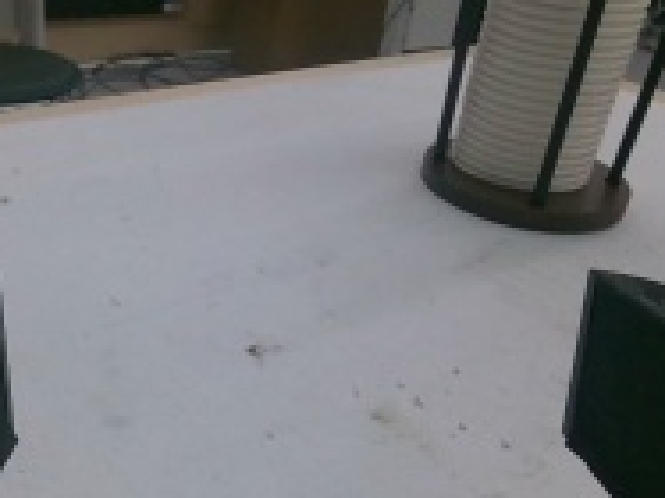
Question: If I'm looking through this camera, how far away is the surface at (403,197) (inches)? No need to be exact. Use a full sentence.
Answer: Relative to the camera, the surface at (403,197) sits at a depth of 16in.

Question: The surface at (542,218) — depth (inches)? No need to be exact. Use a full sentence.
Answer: Along the camera's viewing axis, the surface at (542,218) is 16in out.

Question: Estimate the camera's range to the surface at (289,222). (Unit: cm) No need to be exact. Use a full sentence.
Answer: From the viewpoint of this photo, the surface at (289,222) is 37cm away.

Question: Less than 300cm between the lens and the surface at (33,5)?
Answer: yep

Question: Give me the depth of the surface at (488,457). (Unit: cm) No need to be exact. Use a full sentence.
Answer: From the lens, the surface at (488,457) is about 24cm away.

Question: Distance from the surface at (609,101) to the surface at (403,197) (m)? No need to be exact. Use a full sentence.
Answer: Taking depth into account, the surface at (403,197) and the surface at (609,101) are 0.11m apart.

